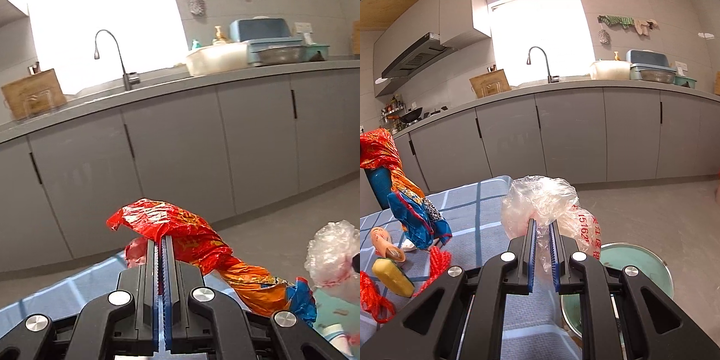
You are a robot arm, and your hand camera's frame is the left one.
Estimate how far from the lens the bag at (x=337, y=252) is.
A. 0.04 m
B. 0.21 m
C. 0.10 m
Answer: B
Distance of the point at (x=266, y=145) from the lens?
A. 0.17 m
B. 0.33 m
C. 1.26 m
D. 0.64 m
Answer: C
need distance the point at (x=151, y=193) to the bag at (x=337, y=252)
A. 1.03 m
B. 0.27 m
C. 0.53 m
D. 0.14 m
Answer: A
